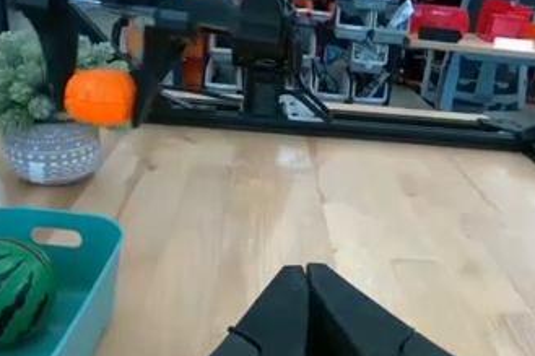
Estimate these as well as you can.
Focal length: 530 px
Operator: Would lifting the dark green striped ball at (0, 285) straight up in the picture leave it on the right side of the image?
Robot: No.
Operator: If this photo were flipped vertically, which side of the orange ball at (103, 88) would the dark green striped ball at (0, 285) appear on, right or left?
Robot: Left.
